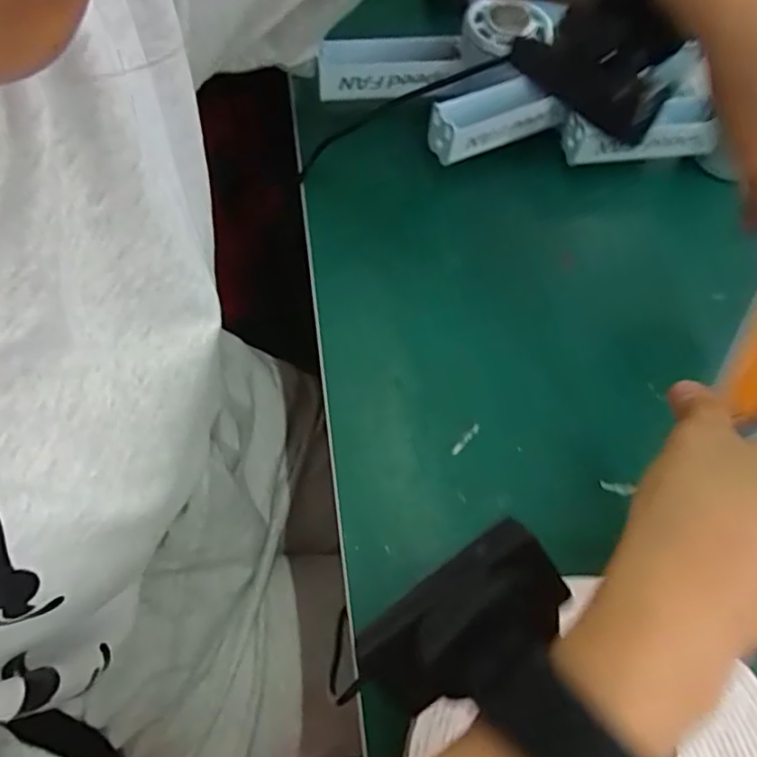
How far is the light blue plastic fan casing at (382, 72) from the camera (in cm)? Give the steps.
Endpoints: (317, 72), (465, 67)
Real span: about 9.7 cm
Span in pixels = sqrt((465 - 317)^2 + (72 - 67)^2) = 148 px
Focal length: about 600 px
Depth = focal length * real span / span in pixels = 600 * 9.7 / 148 = 39.3 cm
